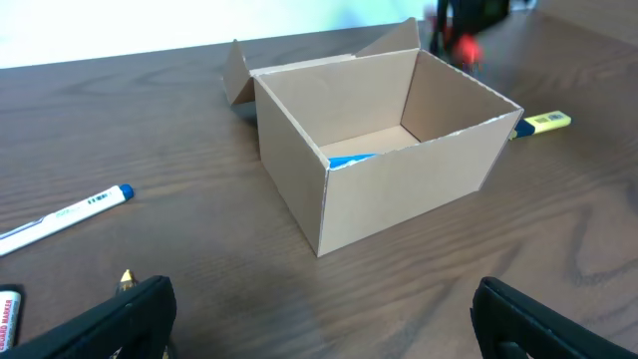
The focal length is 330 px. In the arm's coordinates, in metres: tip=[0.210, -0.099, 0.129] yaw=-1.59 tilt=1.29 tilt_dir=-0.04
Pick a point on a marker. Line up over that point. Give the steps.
Marker: pixel (61, 219)
Spot straight below the gripper: below the image
Offset right in the image ≈ -0.205 m
Offset up in the image ≈ 0.125 m
Image right, in the arm's axes = (cos(yaw), sin(yaw)) = (cos(-1.59), sin(-1.59)) = (-0.019, -1.000)
Image up, in the arm's axes = (-sin(yaw), cos(yaw)) = (1.000, -0.019)
Move = offset right × image right + offset up × image up = -0.205 × (-0.019, -1.000) + 0.125 × (1.000, -0.019) = (0.129, 0.203) m
New position = tip + move = (0.210, -0.099) + (0.129, 0.203) = (0.339, 0.104) m
Distance to move = √(0.129² + 0.203²) = 0.241 m
Lined up before the move (within 0.02 m)? 0.241 ≥ 0.02, so no
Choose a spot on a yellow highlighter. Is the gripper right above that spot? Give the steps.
Yellow highlighter: pixel (539, 124)
Spot straight below the gripper: below the image
Offset right in the image ≈ 0.291 m
Offset up in the image ≈ 0.309 m
Image right, in the arm's axes = (cos(yaw), sin(yaw)) = (cos(-1.59), sin(-1.59)) = (-0.019, -1.000)
Image up, in the arm's axes = (-sin(yaw), cos(yaw)) = (1.000, -0.019)
Move = offset right × image right + offset up × image up = 0.291 × (-0.019, -1.000) + 0.309 × (1.000, -0.019) = (0.303, -0.297) m
New position = tip + move = (0.210, -0.099) + (0.303, -0.297) = (0.513, -0.396) m
Distance to move = √(0.303² + (-0.297)²) = 0.424 m
Lined up (within 0.02 m)? 0.424 ≥ 0.02, so no
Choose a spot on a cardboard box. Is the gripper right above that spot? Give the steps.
Cardboard box: pixel (384, 104)
Spot straight below the gripper: below the image
Offset right in the image ≈ 0.081 m
Offset up in the image ≈ 0.297 m
Image right, in the arm's axes = (cos(yaw), sin(yaw)) = (cos(-1.59), sin(-1.59)) = (-0.019, -1.000)
Image up, in the arm's axes = (-sin(yaw), cos(yaw)) = (1.000, -0.019)
Move = offset right × image right + offset up × image up = 0.081 × (-0.019, -1.000) + 0.297 × (1.000, -0.019) = (0.295, -0.087) m
New position = tip + move = (0.210, -0.099) + (0.295, -0.087) = (0.505, -0.186) m
Distance to move = √(0.295² + (-0.087)²) = 0.308 m
Lined up (within 0.02 m)? 0.308 ≥ 0.02, so no
